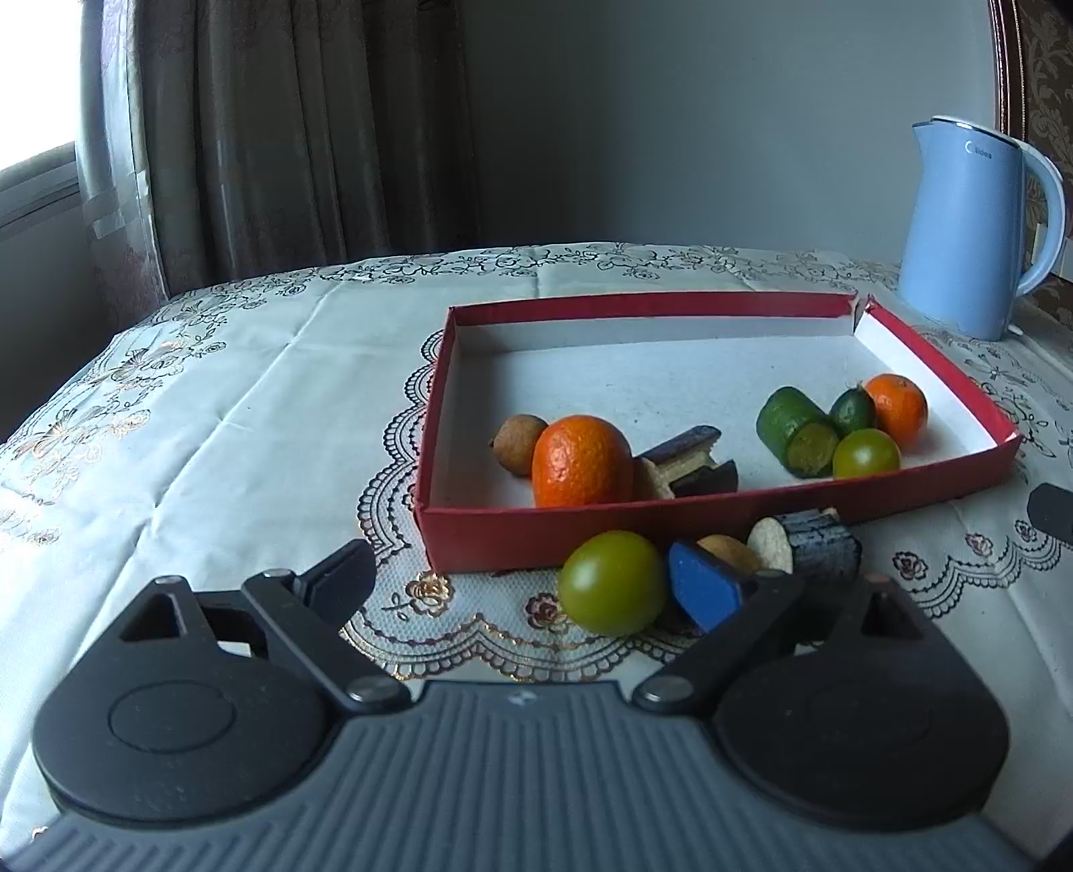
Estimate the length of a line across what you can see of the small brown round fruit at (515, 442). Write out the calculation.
Physical size ≈ 2.6 cm
Opposite edges: (506, 470), (526, 414)
Size in the image = √((526 - 506)² + (470 - 414)²) = 59 px
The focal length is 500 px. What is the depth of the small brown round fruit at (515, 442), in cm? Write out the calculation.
Distance from the camera = focal length × physical size / size in the image = 500 × 2.6 / 59 = 22.0 cm
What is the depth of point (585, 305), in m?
0.317
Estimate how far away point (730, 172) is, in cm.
91.2
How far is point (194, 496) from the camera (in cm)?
21.7
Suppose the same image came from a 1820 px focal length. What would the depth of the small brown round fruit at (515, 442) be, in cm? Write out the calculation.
Distance from the camera = focal length × physical size / size in the image = 1820 × 2.6 / 59 = 80.2 cm
